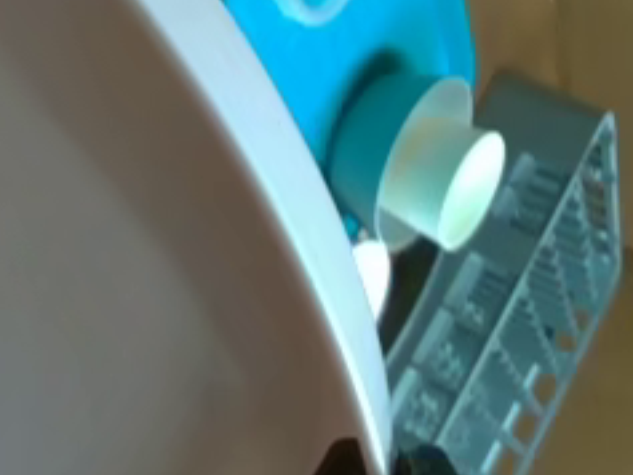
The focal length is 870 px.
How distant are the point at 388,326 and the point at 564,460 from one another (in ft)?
2.145

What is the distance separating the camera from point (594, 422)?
1.239 m

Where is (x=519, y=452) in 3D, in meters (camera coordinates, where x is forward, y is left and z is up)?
(1.127, -0.264, -0.277)

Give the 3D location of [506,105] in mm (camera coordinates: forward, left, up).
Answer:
(736, -165, 115)

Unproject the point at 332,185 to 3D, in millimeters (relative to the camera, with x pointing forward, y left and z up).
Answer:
(543, -11, 33)

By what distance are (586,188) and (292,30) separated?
20.36 inches

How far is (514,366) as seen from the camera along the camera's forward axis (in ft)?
3.395

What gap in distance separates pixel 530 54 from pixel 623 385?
2.087ft

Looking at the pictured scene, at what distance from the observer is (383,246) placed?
550 mm

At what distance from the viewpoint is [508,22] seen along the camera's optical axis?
717 mm

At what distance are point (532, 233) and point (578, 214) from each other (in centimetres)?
18.1

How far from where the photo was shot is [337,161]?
53.5cm

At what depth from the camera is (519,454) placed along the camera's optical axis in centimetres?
112.7

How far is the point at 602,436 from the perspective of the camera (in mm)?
1231

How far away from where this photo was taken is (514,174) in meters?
0.717

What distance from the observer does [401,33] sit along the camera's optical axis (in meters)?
0.554
